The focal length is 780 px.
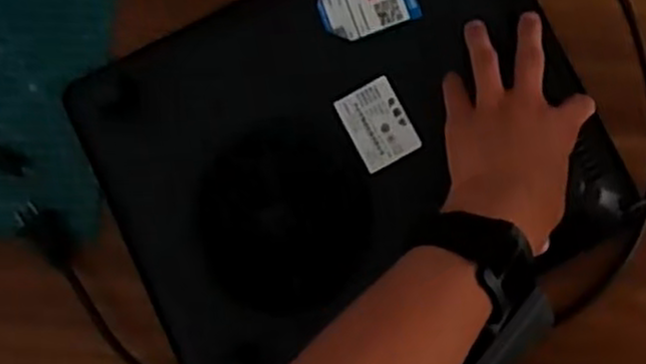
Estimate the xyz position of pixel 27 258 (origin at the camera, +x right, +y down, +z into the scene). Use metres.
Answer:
(-0.216, 0.055, 0.602)

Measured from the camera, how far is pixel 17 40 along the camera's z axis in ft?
2.052

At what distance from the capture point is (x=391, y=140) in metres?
0.522

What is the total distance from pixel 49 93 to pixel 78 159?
56 millimetres

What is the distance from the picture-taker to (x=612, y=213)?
50.8cm

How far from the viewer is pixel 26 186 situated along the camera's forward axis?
0.606 meters

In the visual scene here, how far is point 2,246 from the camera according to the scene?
612mm

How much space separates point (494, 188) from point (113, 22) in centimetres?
36.4

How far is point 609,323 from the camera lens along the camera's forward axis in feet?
1.770

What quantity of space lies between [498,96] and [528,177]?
0.285ft

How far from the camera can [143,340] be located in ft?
1.927

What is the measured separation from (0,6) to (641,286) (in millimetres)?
532

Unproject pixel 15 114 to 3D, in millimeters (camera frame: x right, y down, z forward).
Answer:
(-234, -53, 621)

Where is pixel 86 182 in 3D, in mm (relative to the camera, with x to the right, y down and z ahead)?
(-179, -1, 617)

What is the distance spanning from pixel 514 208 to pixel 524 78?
0.432 feet

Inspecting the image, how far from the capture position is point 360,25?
1.725 feet

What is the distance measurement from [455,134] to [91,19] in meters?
0.324

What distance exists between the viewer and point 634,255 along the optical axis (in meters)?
0.536
